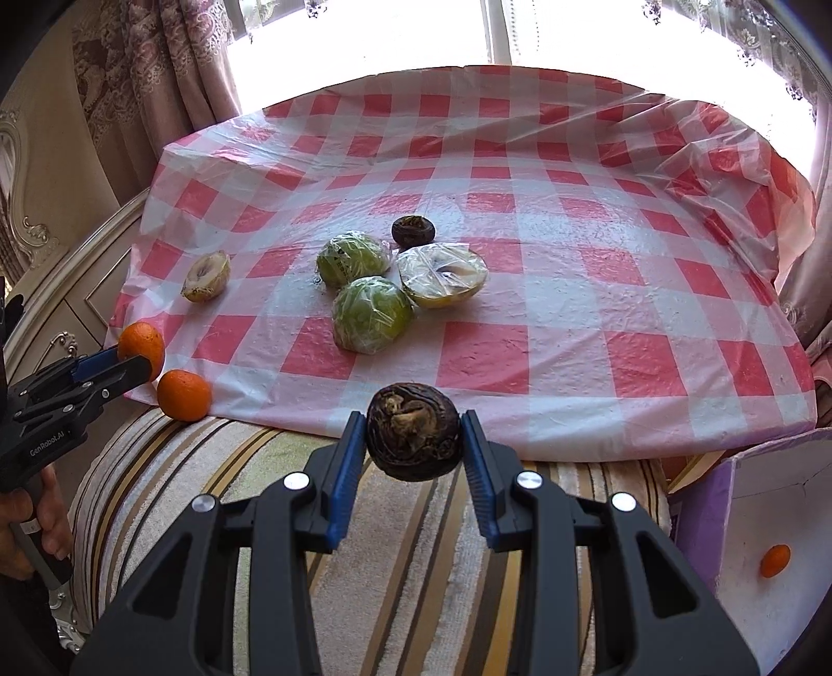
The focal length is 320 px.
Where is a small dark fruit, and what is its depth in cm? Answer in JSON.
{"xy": [411, 231], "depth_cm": 28.4}
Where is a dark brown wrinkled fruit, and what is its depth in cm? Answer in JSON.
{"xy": [414, 442], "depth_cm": 10.8}
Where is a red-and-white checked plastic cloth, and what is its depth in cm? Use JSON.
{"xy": [634, 224], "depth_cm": 28.8}
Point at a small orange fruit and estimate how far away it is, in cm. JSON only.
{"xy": [183, 393], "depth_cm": 18.3}
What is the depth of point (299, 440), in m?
0.178
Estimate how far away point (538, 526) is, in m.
0.061
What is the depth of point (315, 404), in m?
0.198
